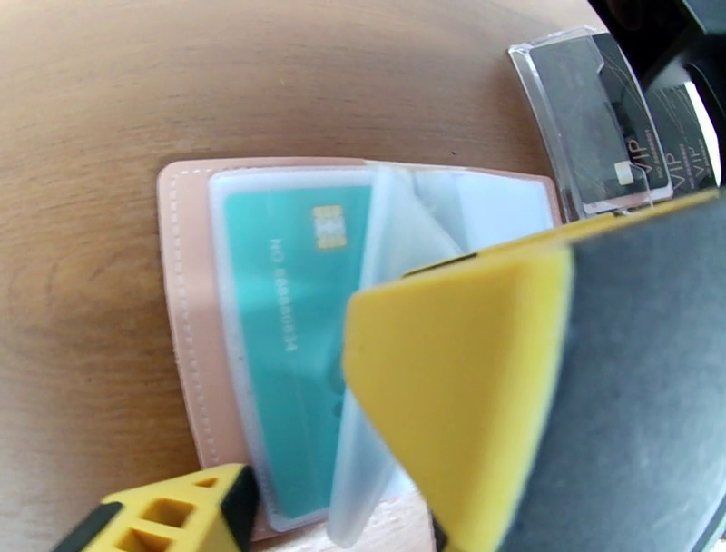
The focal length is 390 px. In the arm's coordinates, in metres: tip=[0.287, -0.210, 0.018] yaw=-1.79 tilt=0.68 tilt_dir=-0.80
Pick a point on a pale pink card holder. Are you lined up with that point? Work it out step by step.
Pale pink card holder: at (181, 300)
Where the gripper would land, going straight down: (339, 459)
Gap right in the picture ≈ -0.043 m
Gap up in the picture ≈ 0.044 m
Picture right, in the arm's axes = (cos(yaw), sin(yaw)) = (cos(-1.79), sin(-1.79)) = (-0.217, -0.976)
Picture up, in the arm's axes = (-sin(yaw), cos(yaw)) = (0.976, -0.217)
Move = gap right × picture right + gap up × picture up = -0.043 × (-0.217, -0.976) + 0.044 × (0.976, -0.217) = (0.052, 0.032) m
New position = tip + move = (0.287, -0.210) + (0.052, 0.032) = (0.339, -0.178) m
Length of the move = √(0.052² + 0.032²) = 0.061 m
Lined up (within 0.02 m)? 0.061 ≥ 0.02, so no
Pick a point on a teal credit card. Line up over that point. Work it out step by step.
Teal credit card: at (290, 318)
Where the gripper would land, going straight down: (339, 459)
Gap right in the picture ≈ -0.014 m
Gap up in the picture ≈ 0.041 m
Picture right, in the arm's axes = (cos(yaw), sin(yaw)) = (cos(-1.79), sin(-1.79)) = (-0.217, -0.976)
Picture up, in the arm's axes = (-sin(yaw), cos(yaw)) = (0.976, -0.217)
Move = gap right × picture right + gap up × picture up = -0.014 × (-0.217, -0.976) + 0.041 × (0.976, -0.217) = (0.043, 0.005) m
New position = tip + move = (0.287, -0.210) + (0.043, 0.005) = (0.330, -0.205) m
Length of the move = √(0.043² + 0.005²) = 0.043 m
Already lined up (within 0.02 m)? 0.043 ≥ 0.02, so no
